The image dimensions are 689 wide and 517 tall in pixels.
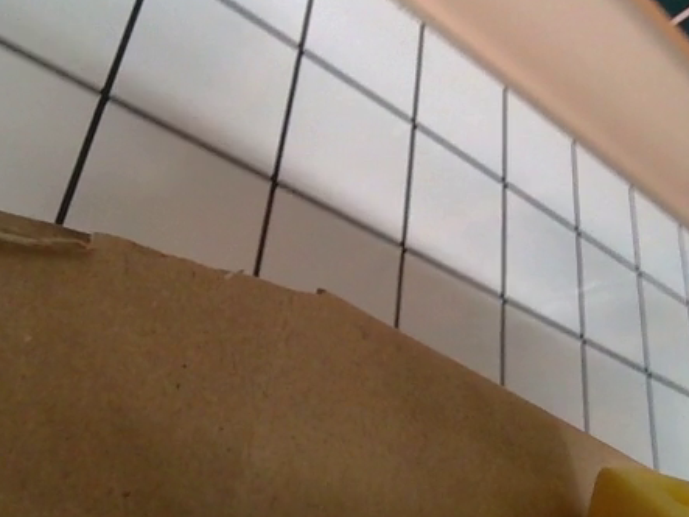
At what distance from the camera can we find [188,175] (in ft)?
1.02

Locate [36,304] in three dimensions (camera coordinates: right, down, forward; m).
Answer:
(-0.033, 0.005, 0.064)

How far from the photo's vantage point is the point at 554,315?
19.15 inches

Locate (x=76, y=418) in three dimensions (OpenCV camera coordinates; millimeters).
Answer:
(-28, 16, 61)

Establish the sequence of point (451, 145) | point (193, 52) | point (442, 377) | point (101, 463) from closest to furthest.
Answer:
point (101, 463) < point (442, 377) < point (193, 52) < point (451, 145)

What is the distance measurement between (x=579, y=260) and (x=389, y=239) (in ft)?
0.73

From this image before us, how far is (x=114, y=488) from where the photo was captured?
0.199 ft

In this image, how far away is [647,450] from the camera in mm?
518

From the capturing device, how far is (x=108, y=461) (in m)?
0.06

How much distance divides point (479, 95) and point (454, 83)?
0.095 ft

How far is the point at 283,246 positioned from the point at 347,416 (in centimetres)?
26.4

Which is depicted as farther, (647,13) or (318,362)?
(647,13)

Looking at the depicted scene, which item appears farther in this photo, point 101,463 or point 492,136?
point 492,136

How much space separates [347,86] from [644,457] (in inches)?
15.10

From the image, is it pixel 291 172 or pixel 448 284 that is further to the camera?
pixel 448 284

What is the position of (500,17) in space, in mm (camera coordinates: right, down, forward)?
(129, -200, 522)

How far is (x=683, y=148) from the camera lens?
0.64 meters

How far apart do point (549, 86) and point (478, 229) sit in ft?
0.68

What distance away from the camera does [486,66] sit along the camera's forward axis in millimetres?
528

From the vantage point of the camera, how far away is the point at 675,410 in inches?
22.41

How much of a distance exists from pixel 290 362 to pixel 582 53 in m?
0.55

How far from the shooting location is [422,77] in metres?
0.46

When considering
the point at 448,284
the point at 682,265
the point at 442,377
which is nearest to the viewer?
the point at 442,377
